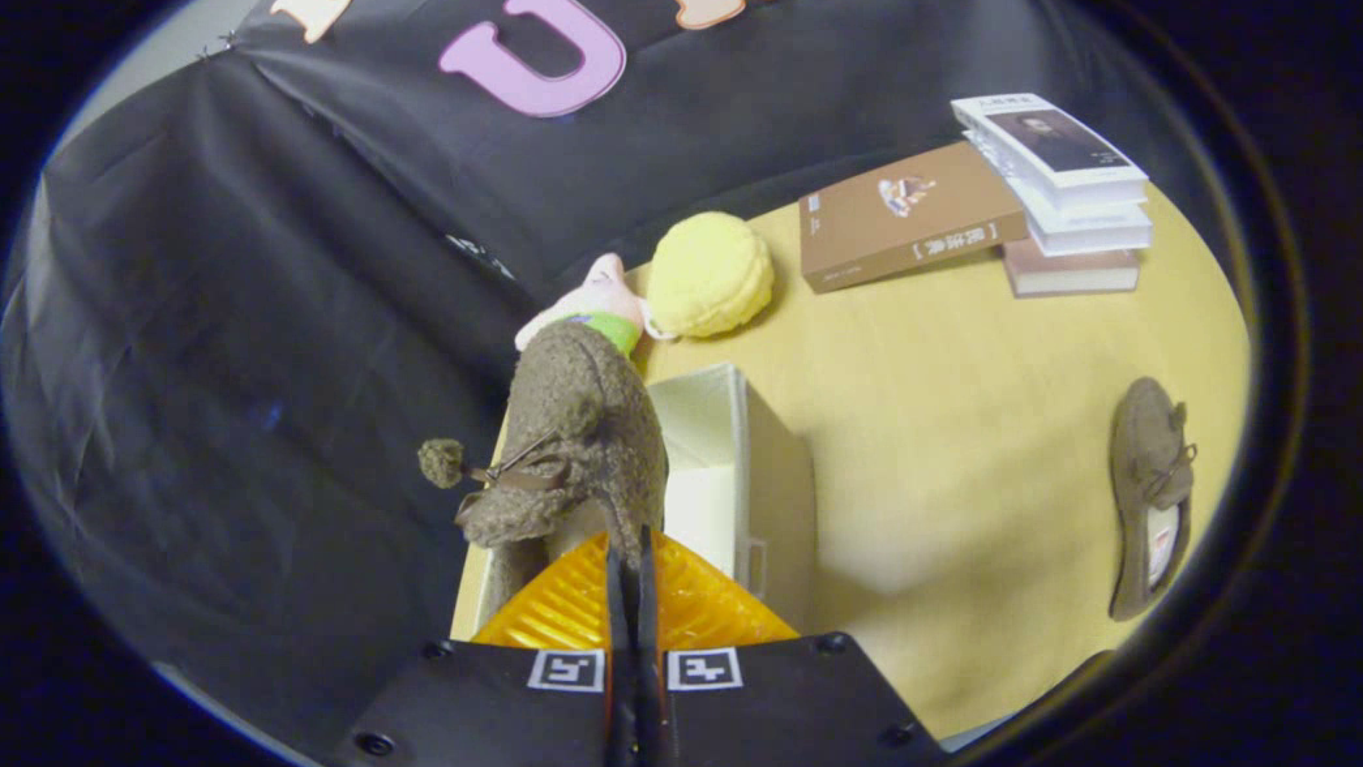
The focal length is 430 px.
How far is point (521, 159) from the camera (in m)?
0.70
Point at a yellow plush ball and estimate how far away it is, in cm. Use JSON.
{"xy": [710, 273], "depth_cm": 44.9}
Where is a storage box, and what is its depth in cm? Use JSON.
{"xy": [738, 481], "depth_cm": 21.1}
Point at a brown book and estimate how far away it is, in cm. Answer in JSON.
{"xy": [924, 211], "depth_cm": 35.1}
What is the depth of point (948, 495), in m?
0.27
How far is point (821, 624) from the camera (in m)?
0.27
